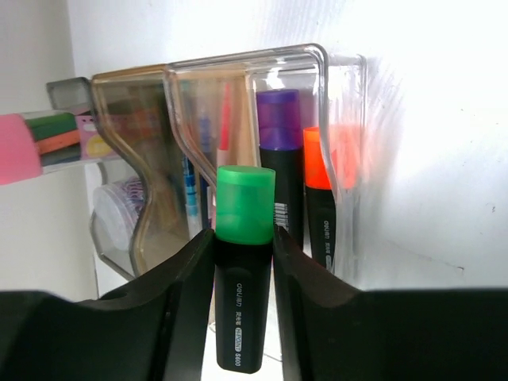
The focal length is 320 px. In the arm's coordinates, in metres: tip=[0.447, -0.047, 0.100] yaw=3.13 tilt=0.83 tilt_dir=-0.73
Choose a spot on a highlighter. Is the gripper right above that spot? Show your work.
Highlighter: pixel (246, 188)
Spot straight below the gripper: (244, 233)
Error right in the image: about 0.009 m
Error up in the image: about 0.026 m
Image right, in the arm's axes = (cos(yaw), sin(yaw)) = (cos(3.13), sin(3.13)) = (-1.000, 0.012)
Image up, in the arm's axes = (-sin(yaw), cos(yaw)) = (-0.012, -1.000)
Move = error right * image right + error up * image up = 0.009 * (-1.000, 0.012) + 0.026 * (-0.012, -1.000) = (-0.009, -0.026) m
Target = tip + move = (0.447, -0.047) + (-0.009, -0.026) = (0.438, -0.073) m
Distance to move = sqrt((-0.009)^2 + (-0.026)^2) = 0.028 m
Lined up (within 0.02 m)? 0.028 >= 0.02, so no
